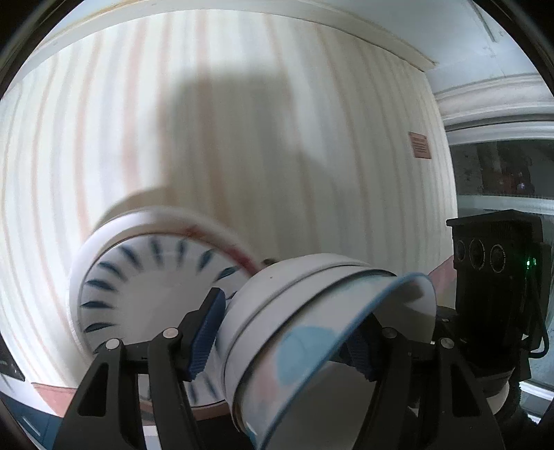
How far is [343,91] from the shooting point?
228 mm

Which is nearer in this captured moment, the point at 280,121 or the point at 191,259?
the point at 191,259

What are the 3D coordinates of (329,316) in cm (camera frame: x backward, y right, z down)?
(-6.2, 1.6, 2.6)

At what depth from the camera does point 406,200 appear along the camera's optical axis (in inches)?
11.29

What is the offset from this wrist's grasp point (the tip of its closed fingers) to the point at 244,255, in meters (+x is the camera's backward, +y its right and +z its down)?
(-0.031, -0.026, -0.018)

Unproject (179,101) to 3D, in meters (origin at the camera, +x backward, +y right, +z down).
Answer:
(-0.161, -0.099, -0.131)

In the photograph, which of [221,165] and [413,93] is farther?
[413,93]

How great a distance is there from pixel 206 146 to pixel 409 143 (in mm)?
314

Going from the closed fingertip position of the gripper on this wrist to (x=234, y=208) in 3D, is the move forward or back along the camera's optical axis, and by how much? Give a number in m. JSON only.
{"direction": "forward", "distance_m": 0.063}

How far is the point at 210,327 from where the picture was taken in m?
0.087

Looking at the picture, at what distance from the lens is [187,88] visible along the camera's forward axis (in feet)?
0.529

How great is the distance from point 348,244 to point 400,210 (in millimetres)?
116

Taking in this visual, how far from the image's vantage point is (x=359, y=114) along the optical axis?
0.787ft

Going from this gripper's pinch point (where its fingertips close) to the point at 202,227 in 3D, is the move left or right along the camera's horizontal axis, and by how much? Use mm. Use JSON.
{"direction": "left", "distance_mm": 56}

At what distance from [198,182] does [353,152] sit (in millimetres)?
185

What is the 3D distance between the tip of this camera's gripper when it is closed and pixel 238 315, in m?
0.048

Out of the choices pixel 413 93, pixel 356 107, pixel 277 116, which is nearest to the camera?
pixel 277 116

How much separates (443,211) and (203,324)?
468 millimetres

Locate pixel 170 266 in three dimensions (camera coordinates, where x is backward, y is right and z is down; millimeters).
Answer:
(-150, -86, 25)

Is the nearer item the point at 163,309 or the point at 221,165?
the point at 163,309

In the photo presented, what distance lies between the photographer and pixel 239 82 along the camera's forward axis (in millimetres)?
180

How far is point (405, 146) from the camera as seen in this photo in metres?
0.281

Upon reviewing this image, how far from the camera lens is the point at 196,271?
157 millimetres

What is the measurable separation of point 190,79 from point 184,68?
0.019 meters

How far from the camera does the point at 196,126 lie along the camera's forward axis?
0.171 m

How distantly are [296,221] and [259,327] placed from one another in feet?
0.511

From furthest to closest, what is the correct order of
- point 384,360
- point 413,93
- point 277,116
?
1. point 413,93
2. point 277,116
3. point 384,360
